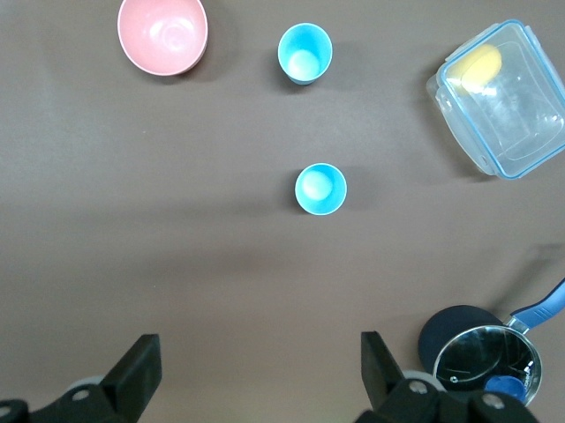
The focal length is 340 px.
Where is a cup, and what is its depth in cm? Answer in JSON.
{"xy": [305, 46], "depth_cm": 54.4}
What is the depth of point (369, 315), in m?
0.639
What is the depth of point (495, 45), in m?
0.508
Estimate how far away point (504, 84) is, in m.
0.523
